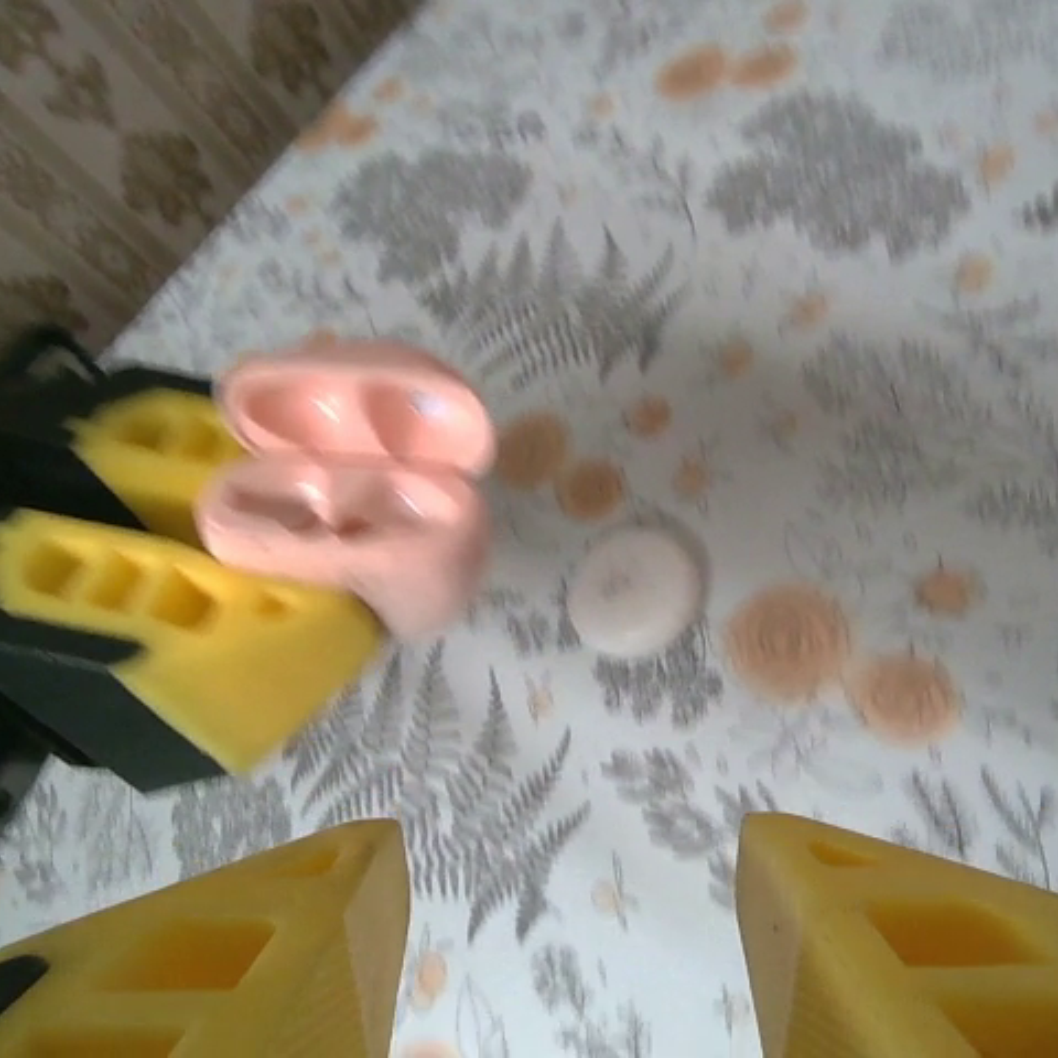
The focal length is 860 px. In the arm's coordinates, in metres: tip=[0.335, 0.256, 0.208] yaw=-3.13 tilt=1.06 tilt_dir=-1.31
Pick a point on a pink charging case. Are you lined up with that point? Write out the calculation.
Pink charging case: at (371, 446)
Spot straight below the gripper: (840, 984)
Gap right in the image ≈ -0.039 m
Gap up in the image ≈ 0.072 m
Image right, in the arm's axes = (cos(yaw), sin(yaw)) = (cos(-3.13), sin(-3.13)) = (-1.000, -0.012)
Image up, in the arm's axes = (-sin(yaw), cos(yaw)) = (0.012, -1.000)
Move = gap right * image right + gap up * image up = -0.039 * (-1.000, -0.012) + 0.072 * (0.012, -1.000) = (0.040, -0.072) m
New position = tip + move = (0.335, 0.256) + (0.040, -0.072) = (0.375, 0.184) m
Length of the move = sqrt(0.040^2 + (-0.072)^2) = 0.082 m
Lined up (within 0.02 m)? 0.082 >= 0.02, so no
